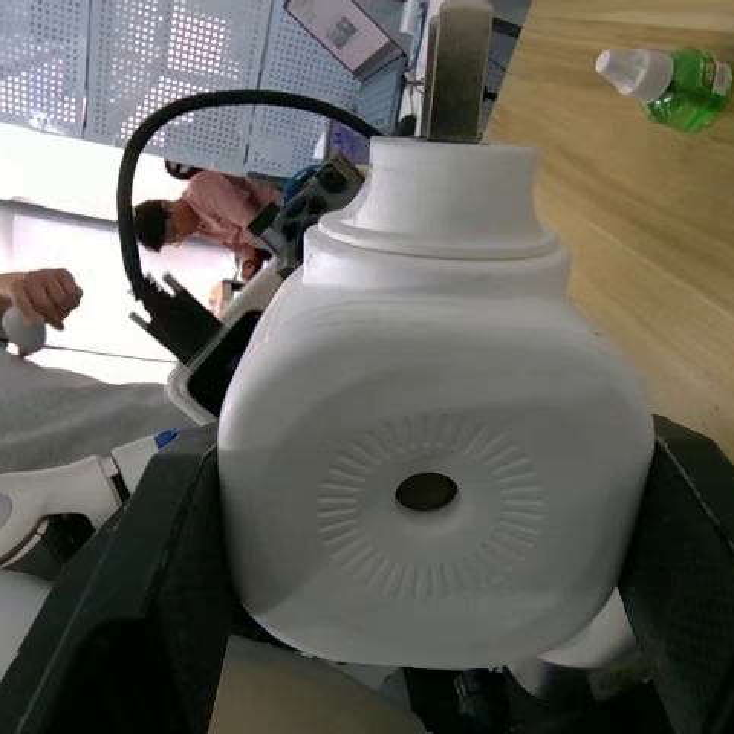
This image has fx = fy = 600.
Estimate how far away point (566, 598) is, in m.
0.084
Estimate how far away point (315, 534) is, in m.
0.080
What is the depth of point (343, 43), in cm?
119.4
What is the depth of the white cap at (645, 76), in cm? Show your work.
Physical size ≈ 3.5 cm
Opposite edges: (604, 76), (670, 76)
Apparent size = 670 - 604 = 66 px
Distance from the camera = focal length · physical size / apparent size = 600 · 3.5 / 66 = 31.8 cm
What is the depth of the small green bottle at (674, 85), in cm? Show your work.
Physical size ≈ 7.8 cm
Opposite edges: (599, 60), (725, 102)
Apparent size = √((725 - 599)² + (102 - 60)²) = 133 px
Distance from the camera = focal length · physical size / apparent size = 600 · 7.8 / 133 = 35.2 cm
